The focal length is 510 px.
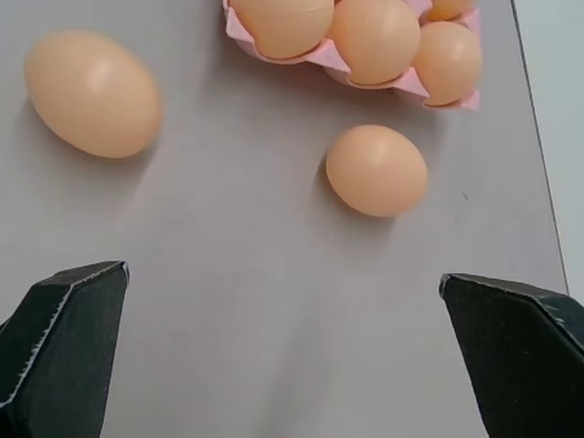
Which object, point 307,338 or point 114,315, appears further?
point 307,338

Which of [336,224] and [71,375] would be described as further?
[336,224]

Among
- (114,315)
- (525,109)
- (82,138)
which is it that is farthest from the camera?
(525,109)

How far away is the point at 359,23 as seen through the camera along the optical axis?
21.6 centimetres

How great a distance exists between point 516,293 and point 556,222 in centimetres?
26.3

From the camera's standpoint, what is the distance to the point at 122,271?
0.324 feet

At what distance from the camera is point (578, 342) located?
0.067m

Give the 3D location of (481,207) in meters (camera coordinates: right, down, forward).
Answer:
(0.098, -0.005, 0.275)

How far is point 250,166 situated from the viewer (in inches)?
8.20

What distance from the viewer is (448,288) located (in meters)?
0.104

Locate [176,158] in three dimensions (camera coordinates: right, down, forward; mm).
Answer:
(-43, -23, 192)

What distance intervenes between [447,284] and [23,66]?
0.153m

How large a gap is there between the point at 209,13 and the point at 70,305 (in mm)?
181

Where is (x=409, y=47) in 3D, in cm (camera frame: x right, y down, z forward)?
(4.8, -7.1, 22.0)

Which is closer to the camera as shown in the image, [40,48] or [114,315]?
[114,315]

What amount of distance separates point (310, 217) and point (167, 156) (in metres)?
0.064

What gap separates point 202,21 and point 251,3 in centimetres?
3.0

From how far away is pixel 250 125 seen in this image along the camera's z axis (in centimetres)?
21.4

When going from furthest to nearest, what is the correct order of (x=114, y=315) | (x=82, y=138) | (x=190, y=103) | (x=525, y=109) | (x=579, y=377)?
(x=525, y=109)
(x=190, y=103)
(x=82, y=138)
(x=114, y=315)
(x=579, y=377)

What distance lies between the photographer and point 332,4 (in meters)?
0.205

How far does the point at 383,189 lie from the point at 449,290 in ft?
0.369

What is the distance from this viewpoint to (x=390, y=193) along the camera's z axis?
21.4 centimetres

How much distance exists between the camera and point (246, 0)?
0.198 m
